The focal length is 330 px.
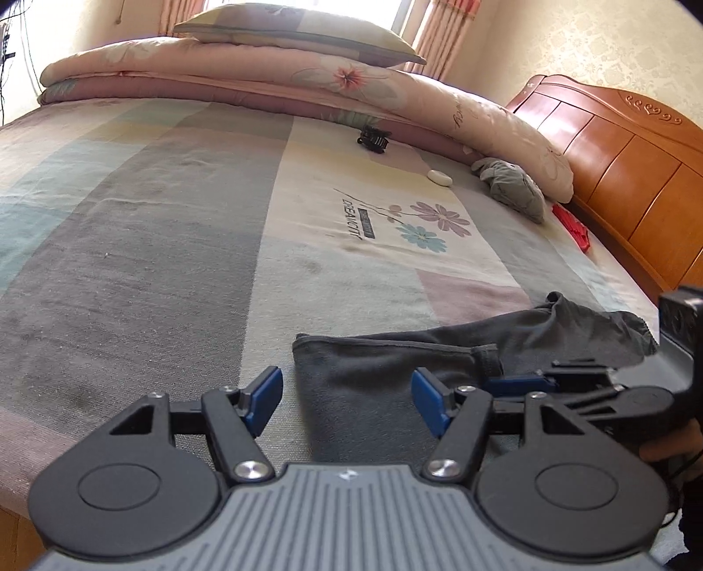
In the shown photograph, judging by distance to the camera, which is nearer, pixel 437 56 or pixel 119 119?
pixel 119 119

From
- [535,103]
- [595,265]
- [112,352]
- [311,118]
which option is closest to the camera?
[112,352]

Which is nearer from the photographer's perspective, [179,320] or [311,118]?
[179,320]

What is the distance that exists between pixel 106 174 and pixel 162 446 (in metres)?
0.450

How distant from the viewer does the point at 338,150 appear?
630mm

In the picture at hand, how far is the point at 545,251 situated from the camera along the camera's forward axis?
0.577 metres

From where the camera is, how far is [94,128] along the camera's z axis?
0.450 m

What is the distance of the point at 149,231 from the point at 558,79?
1.974m

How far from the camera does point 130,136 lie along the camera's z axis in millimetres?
450

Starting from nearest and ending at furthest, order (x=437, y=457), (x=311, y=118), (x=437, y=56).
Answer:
1. (x=437, y=457)
2. (x=311, y=118)
3. (x=437, y=56)

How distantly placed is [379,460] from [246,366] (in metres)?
0.106

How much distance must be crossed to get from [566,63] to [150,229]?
209.6cm

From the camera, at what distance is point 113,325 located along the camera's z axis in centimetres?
19.6

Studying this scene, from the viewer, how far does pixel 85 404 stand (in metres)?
0.149

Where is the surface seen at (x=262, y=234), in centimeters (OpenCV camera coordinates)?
(-8.7, -6.4, 32.6)

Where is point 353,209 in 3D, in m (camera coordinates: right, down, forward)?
(0.007, -0.118, 0.435)

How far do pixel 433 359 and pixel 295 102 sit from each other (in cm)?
80.0

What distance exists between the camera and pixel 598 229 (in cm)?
92.4

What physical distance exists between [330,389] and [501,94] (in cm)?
238.5

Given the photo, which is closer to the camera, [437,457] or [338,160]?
[437,457]

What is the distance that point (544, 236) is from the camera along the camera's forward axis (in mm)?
656

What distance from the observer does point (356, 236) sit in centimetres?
38.2

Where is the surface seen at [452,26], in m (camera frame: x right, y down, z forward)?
(0.784, -2.022, 1.732)
